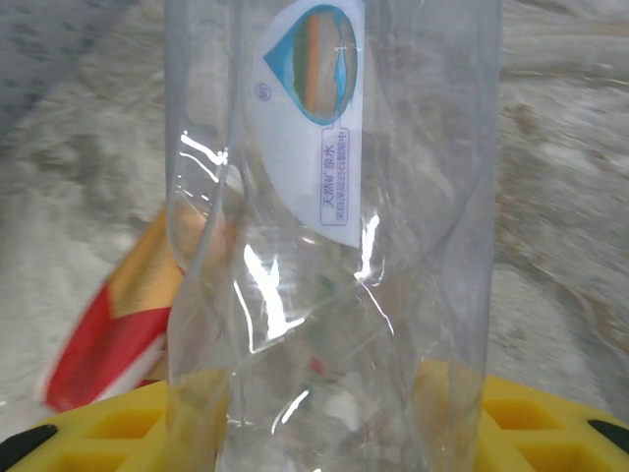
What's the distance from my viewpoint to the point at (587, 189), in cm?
24.1 centimetres.
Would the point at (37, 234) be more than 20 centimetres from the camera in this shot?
Yes.
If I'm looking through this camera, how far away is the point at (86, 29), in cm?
56.7 centimetres.
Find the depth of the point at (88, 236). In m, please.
0.348 metres.
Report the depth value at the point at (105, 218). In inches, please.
13.9 inches.
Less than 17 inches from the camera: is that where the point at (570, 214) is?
Yes.
